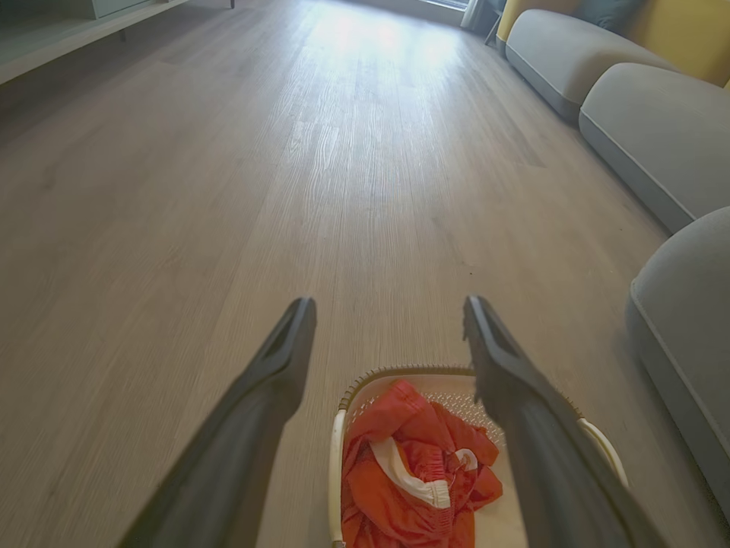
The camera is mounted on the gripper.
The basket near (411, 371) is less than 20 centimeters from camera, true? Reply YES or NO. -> NO
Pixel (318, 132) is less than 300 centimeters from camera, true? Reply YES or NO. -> YES
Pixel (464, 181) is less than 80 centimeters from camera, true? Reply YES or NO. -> NO
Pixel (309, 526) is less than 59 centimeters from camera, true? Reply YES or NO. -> YES
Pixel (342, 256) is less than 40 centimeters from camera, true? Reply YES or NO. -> NO
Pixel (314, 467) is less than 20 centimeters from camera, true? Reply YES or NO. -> NO
